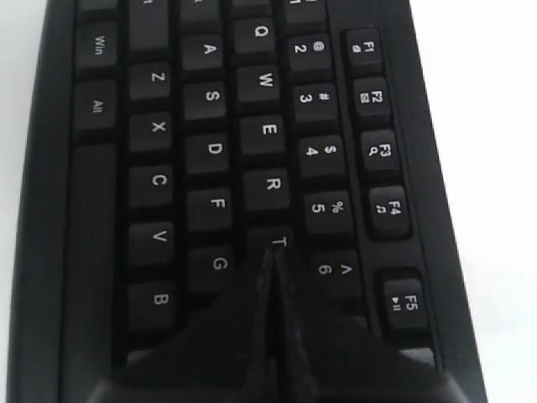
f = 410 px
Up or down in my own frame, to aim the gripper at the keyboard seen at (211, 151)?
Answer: Move up.
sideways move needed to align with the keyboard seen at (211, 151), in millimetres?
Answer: Around 20 millimetres to the left.
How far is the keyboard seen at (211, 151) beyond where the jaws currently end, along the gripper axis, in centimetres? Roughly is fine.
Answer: Approx. 3 centimetres.
